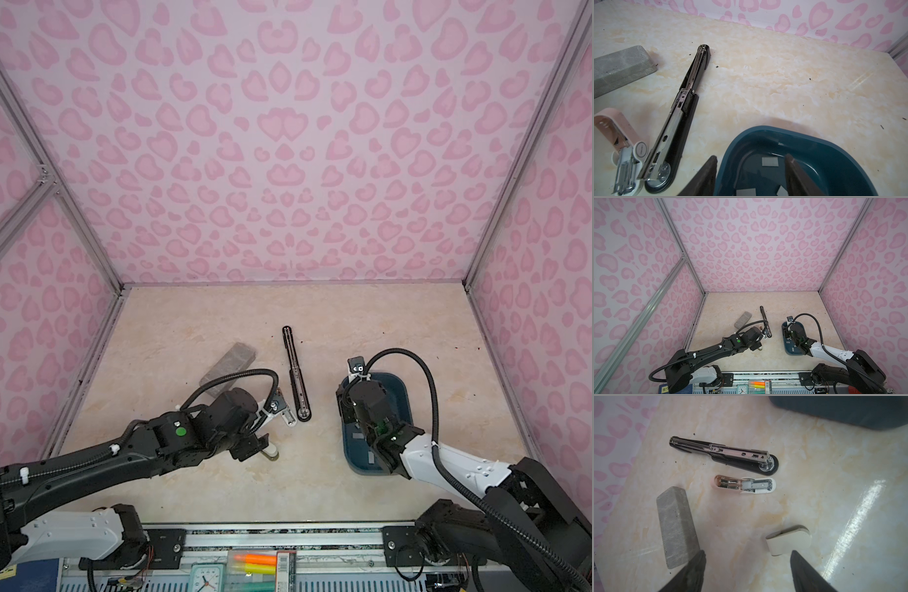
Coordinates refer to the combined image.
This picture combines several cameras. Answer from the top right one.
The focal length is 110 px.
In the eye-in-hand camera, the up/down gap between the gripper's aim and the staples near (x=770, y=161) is seventy-eight millimetres down.
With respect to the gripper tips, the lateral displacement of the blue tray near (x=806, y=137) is seventy-three millimetres to the right.
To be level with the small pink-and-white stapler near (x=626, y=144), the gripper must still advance fifty-three millimetres.
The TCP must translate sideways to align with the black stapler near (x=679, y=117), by one hundred fifteen millimetres to the left.
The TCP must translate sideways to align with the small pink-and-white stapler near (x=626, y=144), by one hundred seventy-six millimetres to the left.
